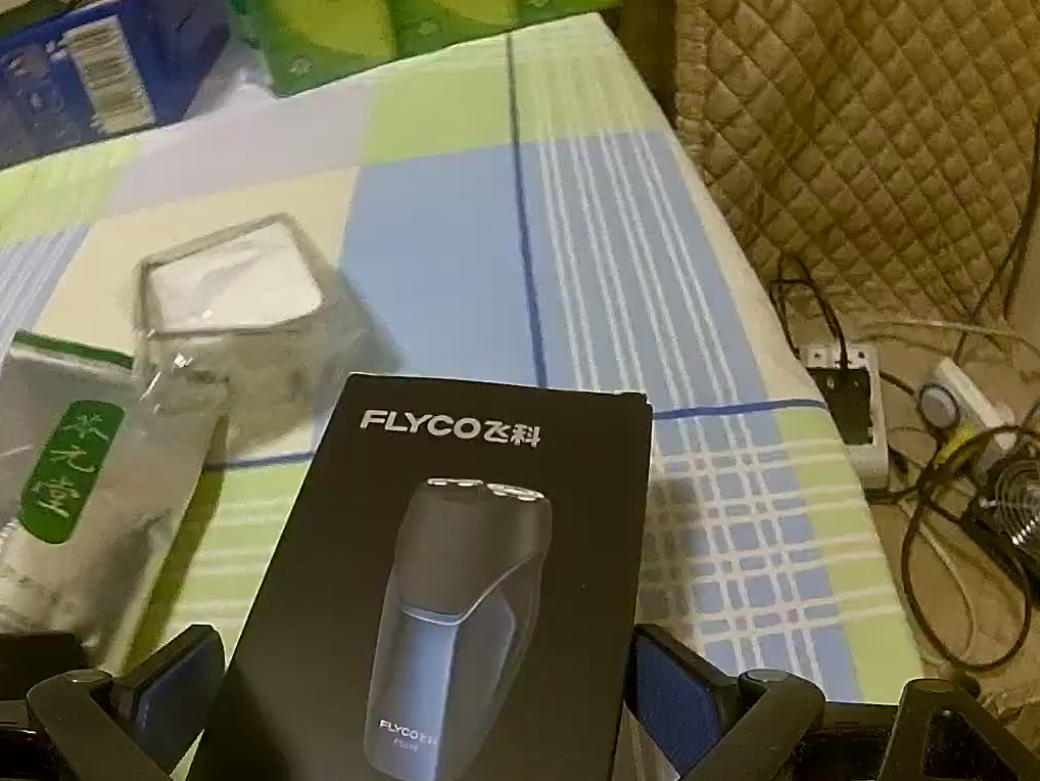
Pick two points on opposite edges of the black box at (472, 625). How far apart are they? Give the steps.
Real size ≈ 6.5 cm
Edge pixels: (253, 606), (629, 640)
Apparent size = √((629 - 253)² + (640 - 606)²) = 378 px
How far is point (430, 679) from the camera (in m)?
0.119
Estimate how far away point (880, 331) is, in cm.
62.9
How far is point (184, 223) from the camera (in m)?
0.344
